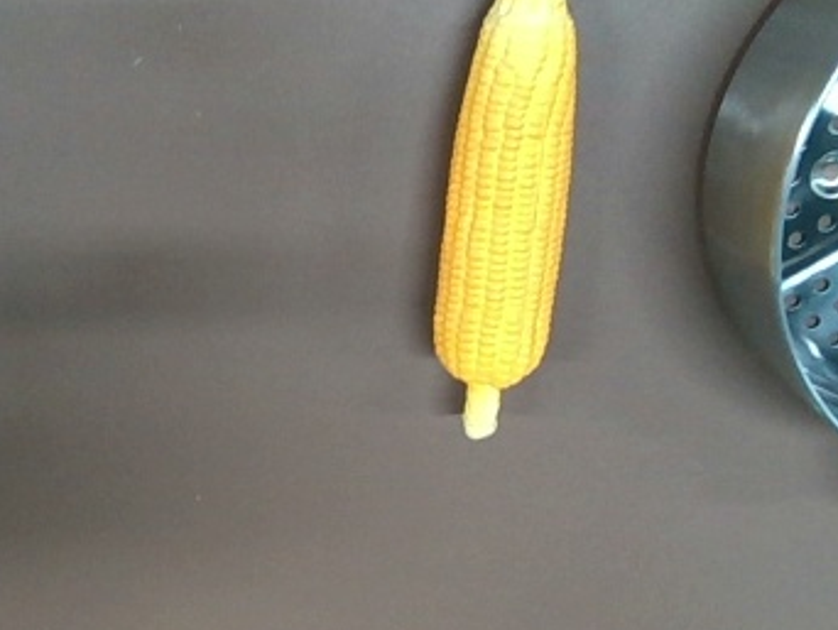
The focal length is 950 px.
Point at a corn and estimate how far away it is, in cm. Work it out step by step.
Location: (508, 192)
Edge pixels: (449, 177), (568, 191)
Size in the image = sqrt((568 - 449)^2 + (191 - 177)^2) = 120 px
True size ≈ 4.7 cm
Depth = focal length * true size / size in the image = 950 * 4.7 / 120 = 37.2 cm
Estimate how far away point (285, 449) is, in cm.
46.7
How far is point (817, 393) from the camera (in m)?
0.35
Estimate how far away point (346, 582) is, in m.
0.49
